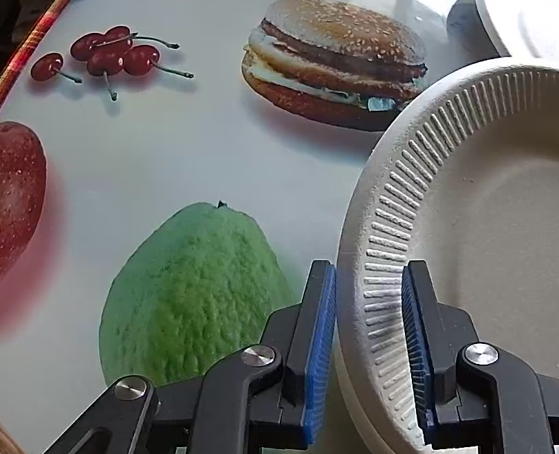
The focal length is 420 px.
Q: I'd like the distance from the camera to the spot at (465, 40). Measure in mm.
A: 211 mm
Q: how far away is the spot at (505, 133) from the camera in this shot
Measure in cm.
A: 14.2 cm
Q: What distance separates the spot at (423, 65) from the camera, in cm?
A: 20.1 cm
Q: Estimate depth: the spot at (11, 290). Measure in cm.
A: 14.8 cm
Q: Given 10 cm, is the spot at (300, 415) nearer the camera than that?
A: Yes
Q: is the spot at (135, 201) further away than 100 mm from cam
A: Yes
